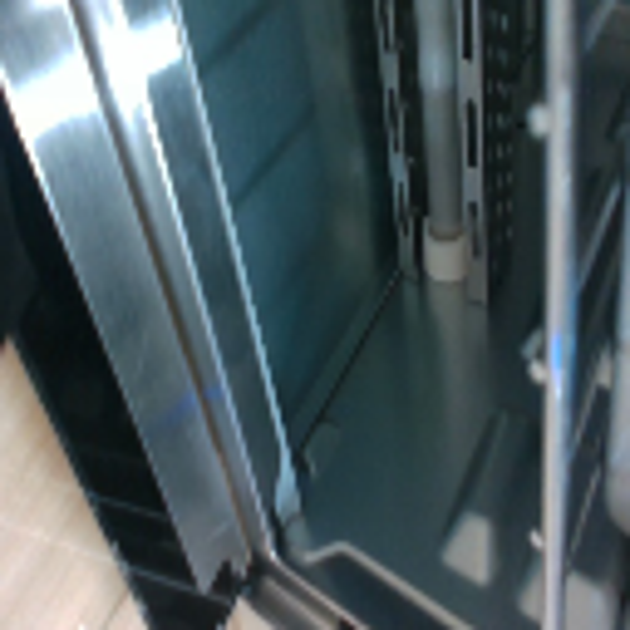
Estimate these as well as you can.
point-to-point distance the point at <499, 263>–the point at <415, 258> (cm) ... 2.5
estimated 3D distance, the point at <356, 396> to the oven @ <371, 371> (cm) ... 0.8
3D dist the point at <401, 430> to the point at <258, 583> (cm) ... 4.7
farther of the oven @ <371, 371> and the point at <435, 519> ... oven @ <371, 371>
